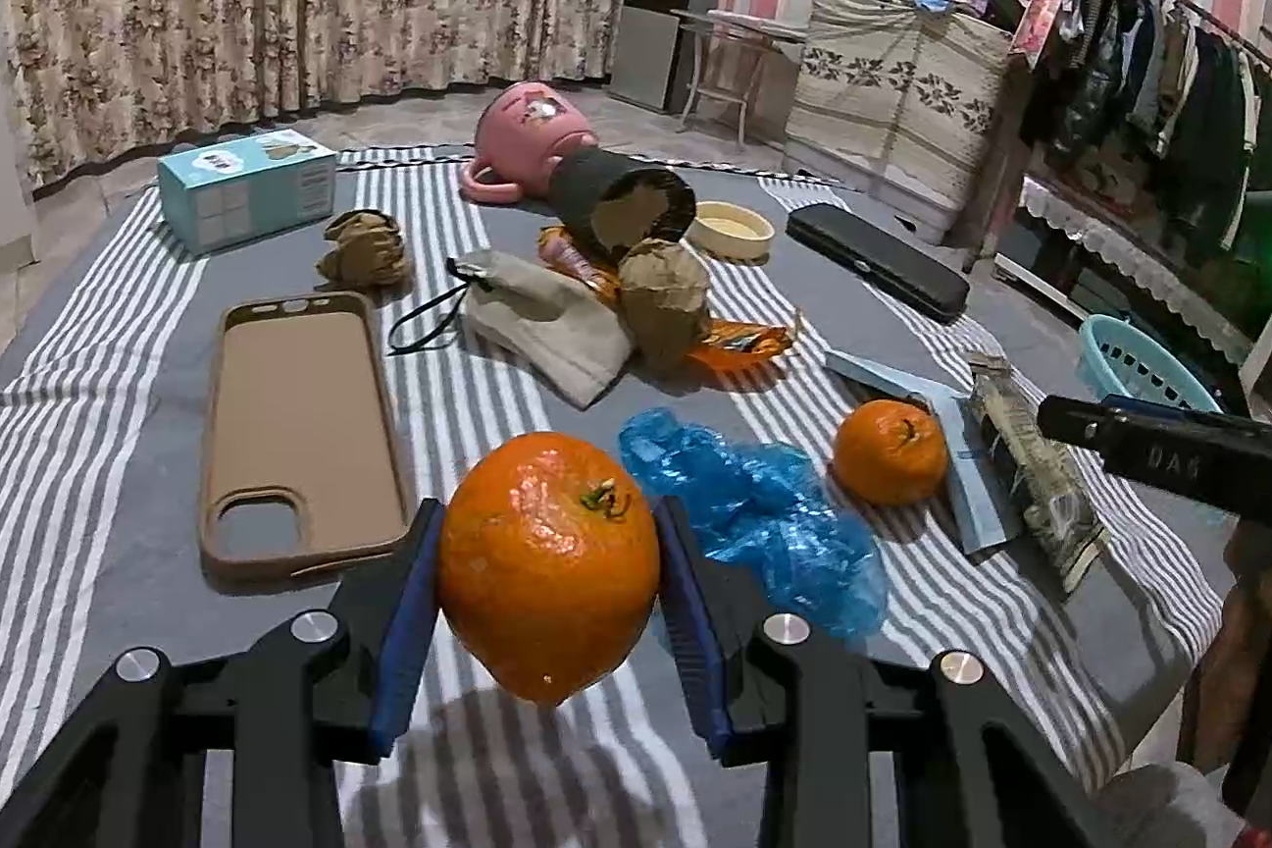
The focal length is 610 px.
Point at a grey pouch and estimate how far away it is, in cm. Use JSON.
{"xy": [549, 321], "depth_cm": 28.4}
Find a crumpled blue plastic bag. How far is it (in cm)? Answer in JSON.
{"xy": [755, 517], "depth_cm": 17.9}
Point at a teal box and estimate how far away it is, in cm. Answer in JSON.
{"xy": [247, 188], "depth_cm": 32.9}
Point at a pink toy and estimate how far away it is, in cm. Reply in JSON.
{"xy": [534, 134], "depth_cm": 40.2}
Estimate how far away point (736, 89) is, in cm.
255.2
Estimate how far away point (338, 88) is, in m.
2.214
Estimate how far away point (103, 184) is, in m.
1.573
